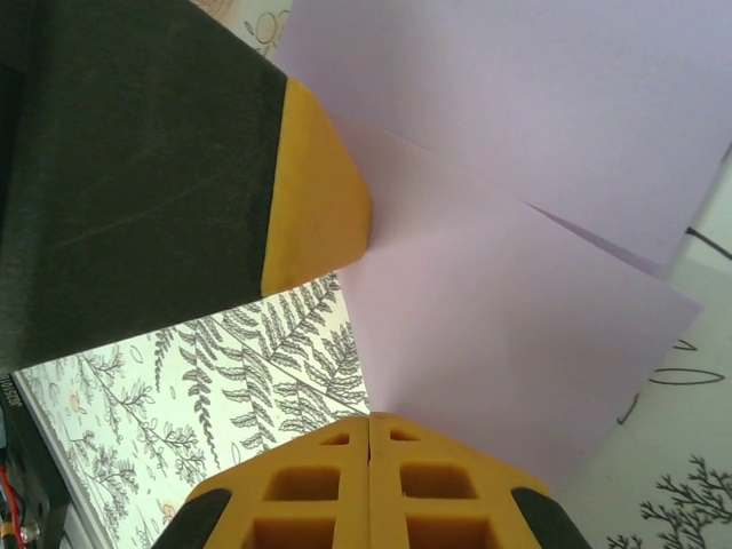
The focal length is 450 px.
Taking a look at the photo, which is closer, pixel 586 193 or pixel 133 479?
pixel 586 193

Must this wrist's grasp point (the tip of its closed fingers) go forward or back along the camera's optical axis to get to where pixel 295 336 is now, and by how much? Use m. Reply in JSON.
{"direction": "forward", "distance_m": 0.032}

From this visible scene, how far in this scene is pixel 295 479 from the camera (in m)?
0.072

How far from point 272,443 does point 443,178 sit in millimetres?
94

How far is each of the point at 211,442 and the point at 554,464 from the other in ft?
0.389

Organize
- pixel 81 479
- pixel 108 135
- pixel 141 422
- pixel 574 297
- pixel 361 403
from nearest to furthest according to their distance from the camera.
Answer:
pixel 108 135, pixel 574 297, pixel 361 403, pixel 141 422, pixel 81 479

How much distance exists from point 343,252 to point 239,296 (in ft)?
0.095

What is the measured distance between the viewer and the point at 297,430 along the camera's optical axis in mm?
129

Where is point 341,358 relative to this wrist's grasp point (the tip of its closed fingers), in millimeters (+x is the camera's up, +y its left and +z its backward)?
(12, 7, -23)

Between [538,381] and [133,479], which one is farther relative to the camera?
[133,479]

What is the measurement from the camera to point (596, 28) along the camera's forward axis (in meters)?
0.074

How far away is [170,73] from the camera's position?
2.46 inches

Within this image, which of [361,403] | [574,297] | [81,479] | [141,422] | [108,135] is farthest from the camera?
[81,479]

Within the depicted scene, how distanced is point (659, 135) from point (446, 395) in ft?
0.205

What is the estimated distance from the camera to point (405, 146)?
0.324ft

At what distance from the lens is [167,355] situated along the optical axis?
0.171 m

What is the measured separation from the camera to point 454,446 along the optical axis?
0.076m

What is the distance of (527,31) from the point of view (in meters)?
0.081

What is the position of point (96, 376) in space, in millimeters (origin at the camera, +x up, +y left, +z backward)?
(-50, 130, -215)

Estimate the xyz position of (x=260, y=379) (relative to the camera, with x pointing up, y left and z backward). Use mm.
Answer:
(-32, 33, -137)

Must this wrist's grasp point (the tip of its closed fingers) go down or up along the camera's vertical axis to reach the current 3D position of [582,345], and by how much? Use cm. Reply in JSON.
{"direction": "up", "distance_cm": 2.1}

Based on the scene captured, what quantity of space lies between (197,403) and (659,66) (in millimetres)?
161

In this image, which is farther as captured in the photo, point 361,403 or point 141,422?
point 141,422

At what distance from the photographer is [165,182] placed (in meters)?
0.062

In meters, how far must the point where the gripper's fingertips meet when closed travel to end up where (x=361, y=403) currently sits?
0.020

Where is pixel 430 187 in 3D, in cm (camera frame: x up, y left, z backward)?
(1.8, -1.3, -9.6)

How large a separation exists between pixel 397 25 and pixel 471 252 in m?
0.052
